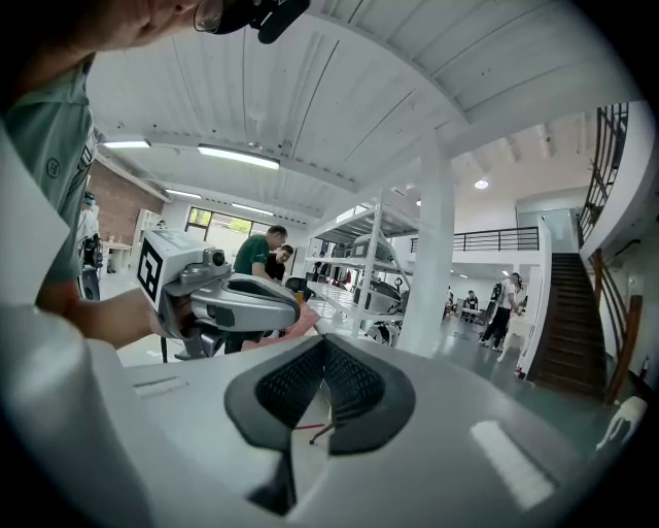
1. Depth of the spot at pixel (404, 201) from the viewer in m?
5.46
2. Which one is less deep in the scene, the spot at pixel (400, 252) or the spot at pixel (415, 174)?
spot at pixel (415, 174)
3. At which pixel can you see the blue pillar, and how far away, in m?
Blue pillar not visible.
